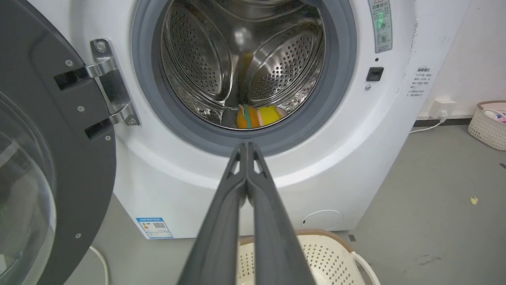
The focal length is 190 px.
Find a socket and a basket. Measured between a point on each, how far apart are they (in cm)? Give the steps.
Socket: pixel (443, 104), depth ~ 89.6 cm
Basket: pixel (331, 255), depth ~ 44.8 cm
Offset in the image plane ~ 87.7 cm
Depth offset = 89.6 - 44.8 = 44.8 cm
Straight-line distance = sqrt(offset in the image plane**2 + depth offset**2) = sqrt(87.7**2 + 44.8**2) = 98.5 cm
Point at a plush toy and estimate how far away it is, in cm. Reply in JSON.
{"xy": [253, 118], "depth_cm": 58.3}
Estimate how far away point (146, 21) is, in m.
0.25
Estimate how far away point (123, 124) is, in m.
0.34
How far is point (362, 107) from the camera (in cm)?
33.9
